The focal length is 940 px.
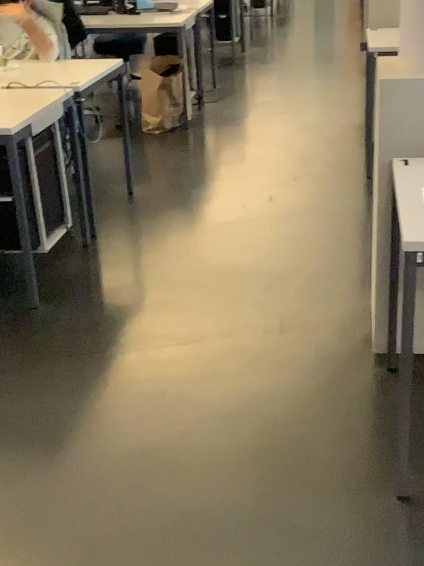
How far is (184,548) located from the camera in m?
2.36

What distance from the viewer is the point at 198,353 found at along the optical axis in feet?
11.1

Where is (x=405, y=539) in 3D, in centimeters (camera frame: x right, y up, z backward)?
(49, -64, -233)

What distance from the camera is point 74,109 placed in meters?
4.62

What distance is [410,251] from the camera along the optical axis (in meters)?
2.27

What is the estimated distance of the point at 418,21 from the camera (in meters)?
3.02

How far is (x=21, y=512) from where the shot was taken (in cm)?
254

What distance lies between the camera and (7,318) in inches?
150

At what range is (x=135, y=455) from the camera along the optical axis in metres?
2.79

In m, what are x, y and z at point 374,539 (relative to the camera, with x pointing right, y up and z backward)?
(0.41, -0.64, -2.34)

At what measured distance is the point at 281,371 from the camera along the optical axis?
3233mm

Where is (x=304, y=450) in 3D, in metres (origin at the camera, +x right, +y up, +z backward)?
(0.27, -0.49, -2.75)
